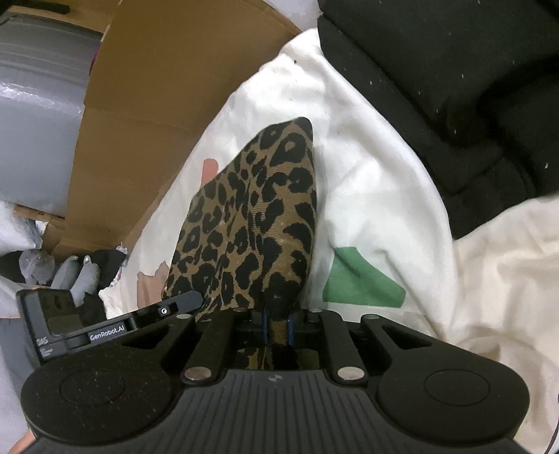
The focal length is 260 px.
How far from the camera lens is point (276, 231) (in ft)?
0.383

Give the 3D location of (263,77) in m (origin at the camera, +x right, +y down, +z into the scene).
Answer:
(-0.015, -0.181, 0.255)

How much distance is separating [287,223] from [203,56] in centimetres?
27.7

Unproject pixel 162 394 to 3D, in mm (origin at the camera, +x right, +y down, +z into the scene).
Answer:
(-25, 35, 46)

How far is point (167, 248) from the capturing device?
1.261 feet

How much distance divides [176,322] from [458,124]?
5.65 inches

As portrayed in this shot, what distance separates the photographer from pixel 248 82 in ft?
0.890

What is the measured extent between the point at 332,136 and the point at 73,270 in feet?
3.217

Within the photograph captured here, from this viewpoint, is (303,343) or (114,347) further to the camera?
(303,343)

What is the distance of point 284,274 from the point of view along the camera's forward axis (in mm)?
110

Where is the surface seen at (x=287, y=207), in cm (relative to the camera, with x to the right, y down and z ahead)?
(0.5, -1.4, 12.1)

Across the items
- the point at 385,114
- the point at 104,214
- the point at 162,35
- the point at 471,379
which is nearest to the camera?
the point at 471,379

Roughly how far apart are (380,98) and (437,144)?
0.171 ft

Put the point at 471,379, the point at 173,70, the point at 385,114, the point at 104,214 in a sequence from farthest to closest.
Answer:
the point at 104,214 → the point at 173,70 → the point at 385,114 → the point at 471,379

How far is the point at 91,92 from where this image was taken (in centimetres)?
25.0

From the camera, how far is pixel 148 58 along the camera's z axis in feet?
0.776

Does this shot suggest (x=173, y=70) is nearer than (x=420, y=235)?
No

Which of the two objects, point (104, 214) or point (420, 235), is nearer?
point (420, 235)

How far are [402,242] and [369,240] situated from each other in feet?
0.067

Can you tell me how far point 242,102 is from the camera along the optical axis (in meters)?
0.275

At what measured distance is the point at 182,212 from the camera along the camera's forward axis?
0.363m

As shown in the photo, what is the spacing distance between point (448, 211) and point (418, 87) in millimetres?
68

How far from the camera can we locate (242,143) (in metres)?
0.272
